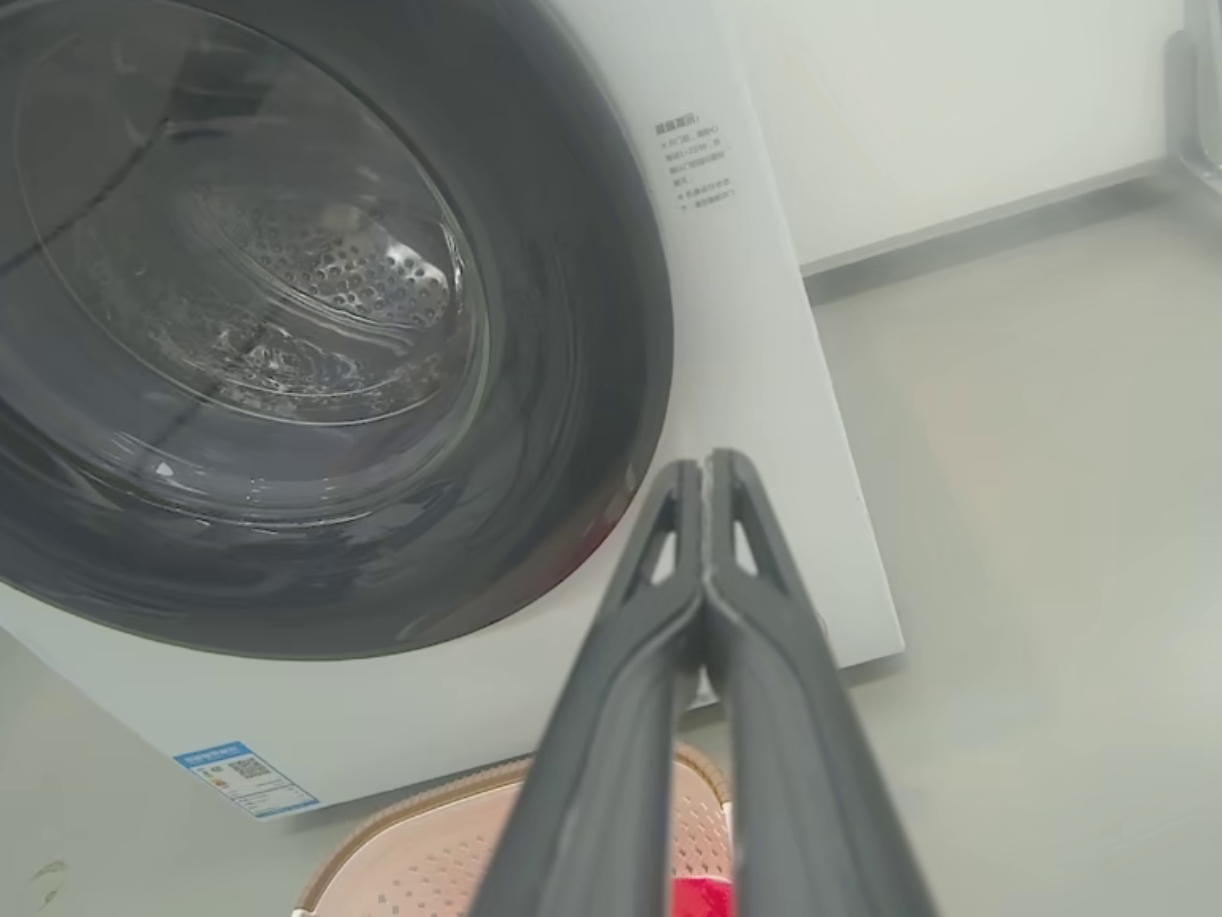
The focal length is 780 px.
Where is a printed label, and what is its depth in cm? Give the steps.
Location: (686, 138)
Edge pixels: (682, 114), (710, 208)
Apparent size = √((710 − 682)² + (208 − 114)²) = 98 px
Real size ≈ 4.4 cm
Distance from the camera = focal length × real size ÷ apparent size = 780 × 4.4 ÷ 98 = 35.0 cm
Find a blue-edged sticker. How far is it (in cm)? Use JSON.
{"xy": [228, 764], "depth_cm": 59.4}
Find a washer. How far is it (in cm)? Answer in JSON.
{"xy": [242, 262], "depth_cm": 43.5}
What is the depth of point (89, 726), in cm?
87.5
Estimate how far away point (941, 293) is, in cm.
98.0
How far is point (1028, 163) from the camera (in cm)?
95.5
